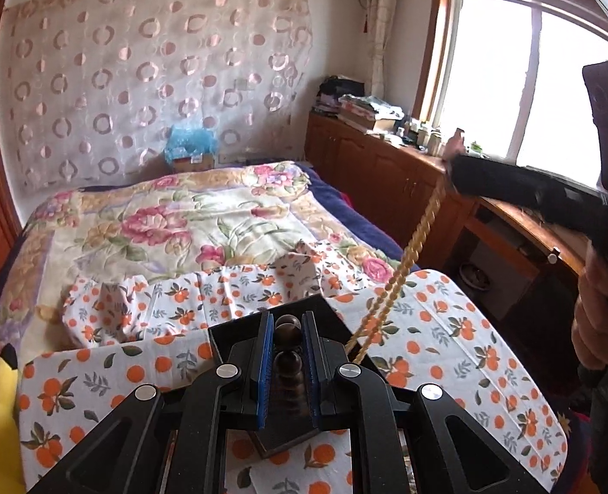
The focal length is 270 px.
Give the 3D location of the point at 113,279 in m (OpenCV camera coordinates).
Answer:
(-0.557, 0.094, 0.629)

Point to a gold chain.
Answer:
[401,275]

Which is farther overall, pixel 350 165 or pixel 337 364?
pixel 350 165

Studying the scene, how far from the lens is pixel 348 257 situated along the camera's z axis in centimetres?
90.3

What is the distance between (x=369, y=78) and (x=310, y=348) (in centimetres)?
220.9

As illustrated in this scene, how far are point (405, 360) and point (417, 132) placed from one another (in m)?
1.732

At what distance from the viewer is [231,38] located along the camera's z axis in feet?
4.479

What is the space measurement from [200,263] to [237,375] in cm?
73.8

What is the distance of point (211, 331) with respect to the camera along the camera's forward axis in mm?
227

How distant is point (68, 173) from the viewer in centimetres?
127.1

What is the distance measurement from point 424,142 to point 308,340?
181.1cm

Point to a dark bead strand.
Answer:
(287,364)

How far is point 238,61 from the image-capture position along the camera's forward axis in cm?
150.2

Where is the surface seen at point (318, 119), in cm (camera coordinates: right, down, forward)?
(13.0, -102.3, 195.6)

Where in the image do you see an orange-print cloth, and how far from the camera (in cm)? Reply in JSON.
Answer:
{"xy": [440, 323], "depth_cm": 35.5}

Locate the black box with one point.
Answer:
[228,338]

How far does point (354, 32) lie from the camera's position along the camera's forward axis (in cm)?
169.3

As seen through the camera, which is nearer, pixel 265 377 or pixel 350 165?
pixel 265 377

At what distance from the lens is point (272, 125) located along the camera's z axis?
6.273ft

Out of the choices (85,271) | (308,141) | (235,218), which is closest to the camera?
(85,271)

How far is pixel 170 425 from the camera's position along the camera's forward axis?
58 millimetres
